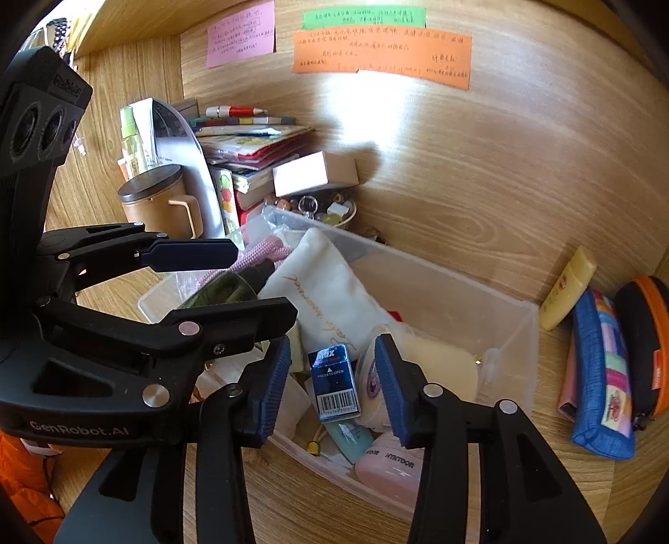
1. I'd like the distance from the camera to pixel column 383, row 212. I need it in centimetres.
Maybe 31.1 cm.
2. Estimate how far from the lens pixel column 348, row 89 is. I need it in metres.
It's about 0.236 m away.
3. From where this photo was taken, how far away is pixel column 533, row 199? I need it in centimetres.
Maybe 20.2 cm.
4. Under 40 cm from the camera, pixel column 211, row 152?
yes
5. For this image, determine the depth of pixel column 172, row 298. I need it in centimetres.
Maybe 17.5 cm.
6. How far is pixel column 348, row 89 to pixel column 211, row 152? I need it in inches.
About 6.7 in.
